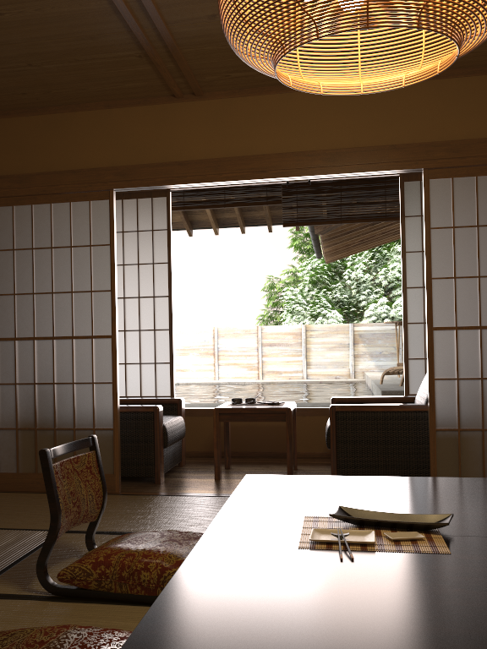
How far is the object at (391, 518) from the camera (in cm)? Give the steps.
Edge pixels: (330, 515), (449, 523)
Real size ~ 36.5 cm
Apparent size = sqrt((449 - 330)**2 + (523 - 515)**2) = 119 px
Focal length ~ 750 px
Depth = focal length * real size / apparent size = 750 * 36.5 / 119 = 230.0 cm
